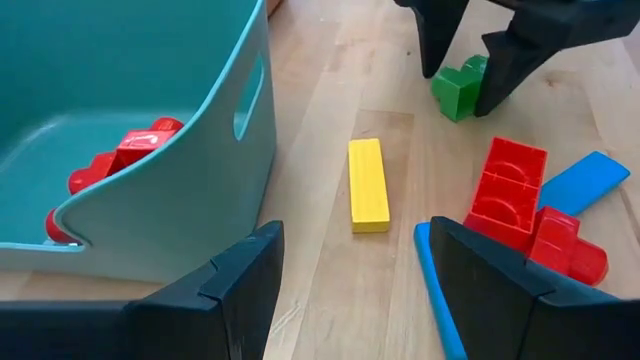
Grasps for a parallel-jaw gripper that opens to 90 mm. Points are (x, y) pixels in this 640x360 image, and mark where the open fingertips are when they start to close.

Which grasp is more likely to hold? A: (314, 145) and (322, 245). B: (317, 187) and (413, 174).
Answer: B

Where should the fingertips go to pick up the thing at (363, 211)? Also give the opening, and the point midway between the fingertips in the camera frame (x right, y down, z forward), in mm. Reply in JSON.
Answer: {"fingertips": [[334, 188], [397, 185]], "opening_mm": 44, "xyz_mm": [30, 3, 230]}

